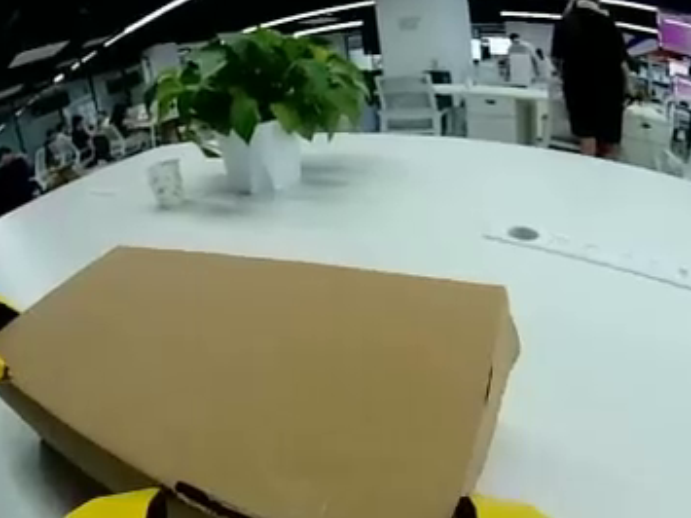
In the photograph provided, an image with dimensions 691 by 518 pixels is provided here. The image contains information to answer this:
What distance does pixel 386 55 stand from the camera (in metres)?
5.165

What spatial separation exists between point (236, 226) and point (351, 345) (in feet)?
1.522

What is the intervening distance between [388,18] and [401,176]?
5.275 metres

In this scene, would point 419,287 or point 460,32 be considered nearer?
point 419,287

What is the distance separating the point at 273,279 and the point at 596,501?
215 mm

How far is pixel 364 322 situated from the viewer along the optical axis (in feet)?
0.536

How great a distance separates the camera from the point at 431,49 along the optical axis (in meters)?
4.898

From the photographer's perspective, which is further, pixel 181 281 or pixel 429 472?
pixel 181 281

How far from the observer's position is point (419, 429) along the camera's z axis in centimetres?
11.5

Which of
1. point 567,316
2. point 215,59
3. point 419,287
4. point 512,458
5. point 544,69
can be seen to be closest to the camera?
point 419,287

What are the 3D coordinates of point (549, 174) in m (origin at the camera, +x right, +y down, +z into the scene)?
(0.397, -0.172, 0.722)

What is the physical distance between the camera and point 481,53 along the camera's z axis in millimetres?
5495

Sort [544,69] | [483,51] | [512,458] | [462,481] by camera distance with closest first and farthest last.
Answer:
[462,481]
[512,458]
[544,69]
[483,51]

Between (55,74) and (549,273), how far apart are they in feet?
23.076

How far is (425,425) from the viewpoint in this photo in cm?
11.6

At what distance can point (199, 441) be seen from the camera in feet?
0.381

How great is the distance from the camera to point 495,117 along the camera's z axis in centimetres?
285.2

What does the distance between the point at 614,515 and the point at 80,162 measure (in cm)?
570.6

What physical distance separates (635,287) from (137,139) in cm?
562.8

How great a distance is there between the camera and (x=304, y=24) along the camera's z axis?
565.0cm

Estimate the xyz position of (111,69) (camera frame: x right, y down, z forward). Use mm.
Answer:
(-3592, -3169, 5314)

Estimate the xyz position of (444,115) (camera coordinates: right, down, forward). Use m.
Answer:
(0.838, -1.201, 3.235)

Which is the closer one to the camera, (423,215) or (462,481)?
(462,481)
